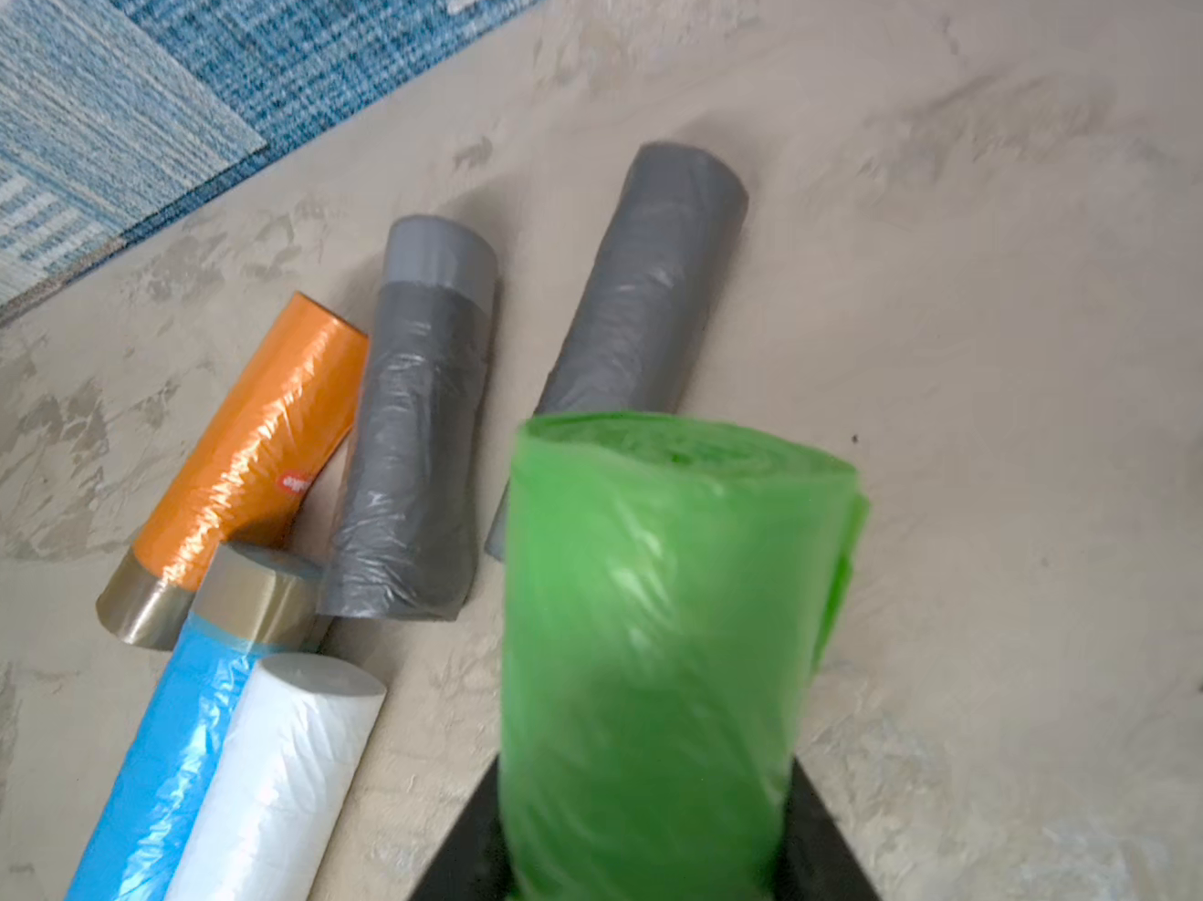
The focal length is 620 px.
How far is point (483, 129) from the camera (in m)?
0.315
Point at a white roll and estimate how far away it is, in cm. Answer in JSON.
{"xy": [258, 829], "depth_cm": 21.1}
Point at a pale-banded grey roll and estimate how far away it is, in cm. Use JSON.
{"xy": [409, 430], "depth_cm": 23.0}
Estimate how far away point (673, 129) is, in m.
0.277
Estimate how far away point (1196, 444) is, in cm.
18.2
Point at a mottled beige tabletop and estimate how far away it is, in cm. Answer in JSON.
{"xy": [1103, 280], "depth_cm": 20.3}
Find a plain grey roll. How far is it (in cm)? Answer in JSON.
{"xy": [646, 289], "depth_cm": 21.2}
